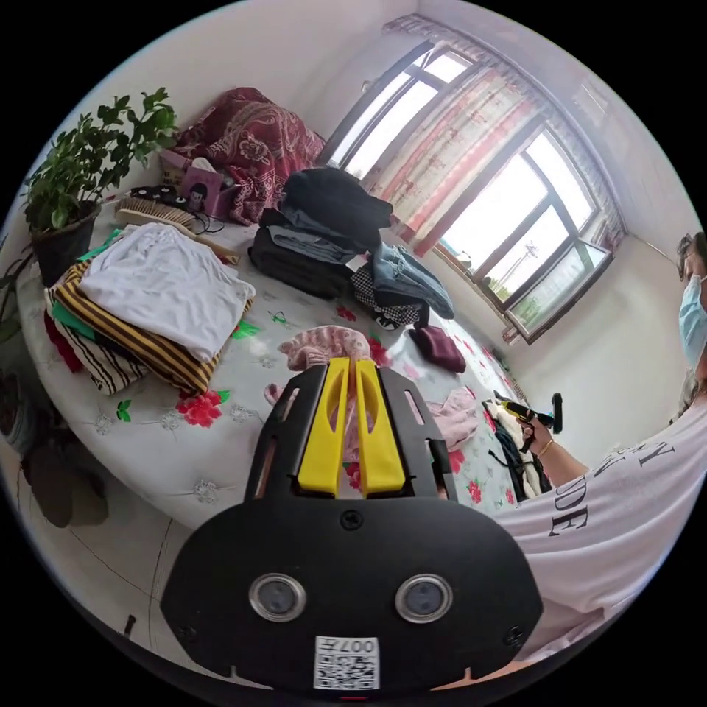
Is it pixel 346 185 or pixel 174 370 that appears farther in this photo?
pixel 346 185

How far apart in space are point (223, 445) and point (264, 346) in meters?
0.29

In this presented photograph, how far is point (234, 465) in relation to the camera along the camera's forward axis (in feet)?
1.04

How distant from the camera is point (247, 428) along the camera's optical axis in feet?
1.25

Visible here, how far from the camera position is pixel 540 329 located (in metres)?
1.94

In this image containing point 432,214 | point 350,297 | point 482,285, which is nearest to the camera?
point 350,297

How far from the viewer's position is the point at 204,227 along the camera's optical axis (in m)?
0.68

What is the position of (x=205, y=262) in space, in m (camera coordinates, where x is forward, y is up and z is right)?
(0.419, 0.251, -0.389)

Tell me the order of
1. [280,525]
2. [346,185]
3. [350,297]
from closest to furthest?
[280,525], [346,185], [350,297]

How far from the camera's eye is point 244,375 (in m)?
0.45

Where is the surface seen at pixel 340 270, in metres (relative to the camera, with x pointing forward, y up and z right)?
(0.874, 0.396, -0.064)

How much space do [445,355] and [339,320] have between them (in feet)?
2.12

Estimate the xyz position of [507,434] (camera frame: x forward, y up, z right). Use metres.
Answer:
(1.079, -0.491, 0.991)

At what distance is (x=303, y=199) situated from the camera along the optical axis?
2.019 feet

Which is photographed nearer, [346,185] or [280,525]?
[280,525]

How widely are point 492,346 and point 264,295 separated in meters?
3.07

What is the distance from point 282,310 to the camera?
26.63 inches

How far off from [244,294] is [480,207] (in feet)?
8.99

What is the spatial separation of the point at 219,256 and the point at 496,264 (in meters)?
3.06

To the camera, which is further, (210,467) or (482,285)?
(482,285)

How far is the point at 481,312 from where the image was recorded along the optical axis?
2.37 meters

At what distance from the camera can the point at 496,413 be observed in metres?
1.22

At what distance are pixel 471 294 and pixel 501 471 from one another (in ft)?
6.84
